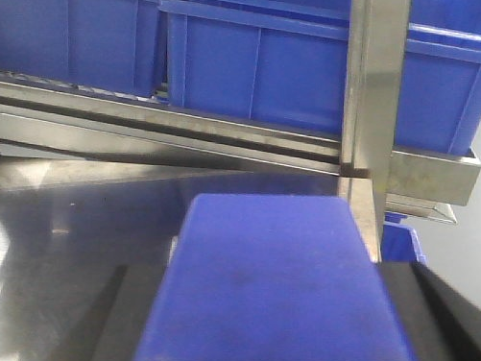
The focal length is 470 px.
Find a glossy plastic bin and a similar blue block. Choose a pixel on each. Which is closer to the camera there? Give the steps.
Glossy plastic bin: pixel (67, 16), depth ≈ 68.3 cm
Similar blue block: pixel (274, 319), depth ≈ 7.9 cm
Depths: 7.9 < 68.3
Closer: similar blue block
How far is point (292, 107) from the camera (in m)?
0.651
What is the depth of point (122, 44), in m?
0.699
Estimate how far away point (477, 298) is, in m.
1.486
